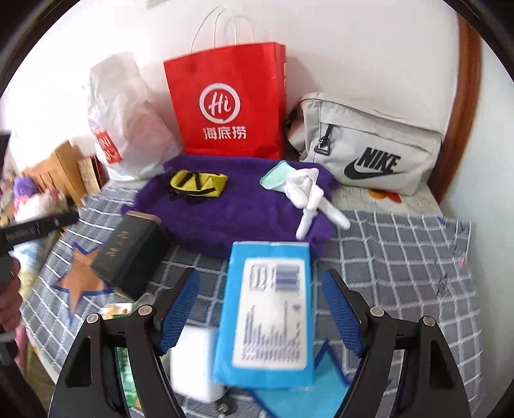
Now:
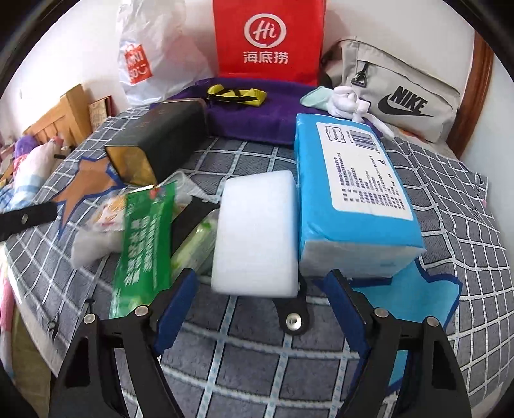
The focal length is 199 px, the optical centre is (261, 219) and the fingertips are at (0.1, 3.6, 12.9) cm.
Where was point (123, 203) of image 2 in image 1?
[112, 317]
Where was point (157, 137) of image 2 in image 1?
[126, 268]
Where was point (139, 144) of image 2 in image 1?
[113, 281]
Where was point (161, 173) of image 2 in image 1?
[135, 293]
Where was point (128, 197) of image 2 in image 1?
[115, 316]
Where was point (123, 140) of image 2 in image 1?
[100, 270]
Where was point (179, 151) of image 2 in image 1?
[147, 267]
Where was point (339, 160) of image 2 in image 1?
[250, 316]
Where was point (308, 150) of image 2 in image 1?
[228, 302]
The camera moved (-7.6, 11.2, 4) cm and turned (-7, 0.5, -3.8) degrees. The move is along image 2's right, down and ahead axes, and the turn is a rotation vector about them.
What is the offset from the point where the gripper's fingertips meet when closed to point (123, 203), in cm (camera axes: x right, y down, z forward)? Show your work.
Match in image 1: (112, 317)
Lens distortion: too large to triangulate
Estimated depth ≈ 15.9 cm
Right of the camera ≈ -13.4 cm
Down from the camera ≈ -1.5 cm
From the fingertips = (right, down, depth) − fingertips = (-13.4, -1.5, 15.9) − (0.1, 3.6, 12.9) = (-13.5, -5.1, 3.0) cm
Between the fingers? no
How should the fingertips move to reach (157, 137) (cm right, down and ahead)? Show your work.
Match in image 1: (126, 268)
Lens distortion: too large to triangulate
Estimated depth ≈ 16.7 cm
Right of the camera ≈ -10.3 cm
Down from the camera ≈ -8.2 cm
From the fingertips = (right, down, depth) − fingertips = (-10.3, -8.2, 16.7) − (0.1, 3.6, 12.9) = (-10.4, -11.8, 3.8) cm
Between the fingers? no
